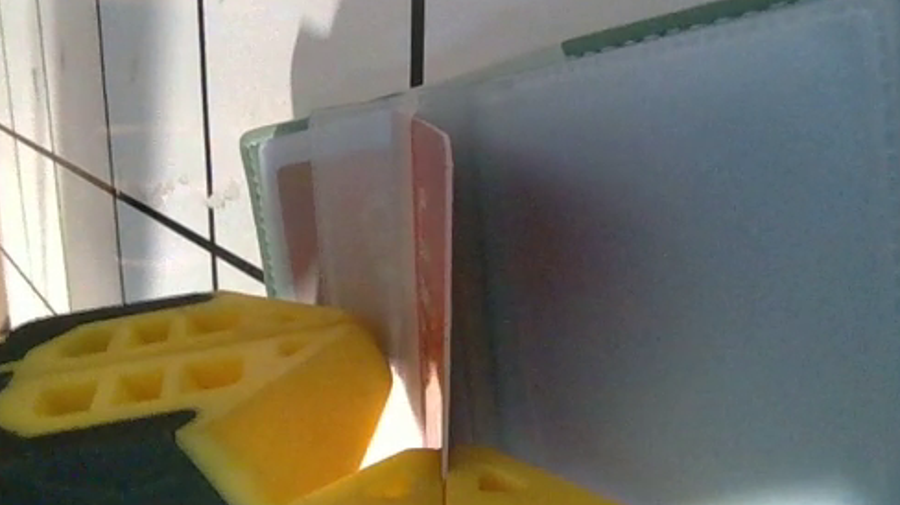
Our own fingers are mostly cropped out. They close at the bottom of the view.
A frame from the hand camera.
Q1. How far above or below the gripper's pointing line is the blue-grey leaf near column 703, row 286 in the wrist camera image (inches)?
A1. Jog 0.9 in up.

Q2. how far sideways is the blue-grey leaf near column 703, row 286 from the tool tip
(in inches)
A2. It's 1.3 in to the right.

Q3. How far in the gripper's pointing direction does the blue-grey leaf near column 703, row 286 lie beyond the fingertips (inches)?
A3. About 0.4 in along the axis.

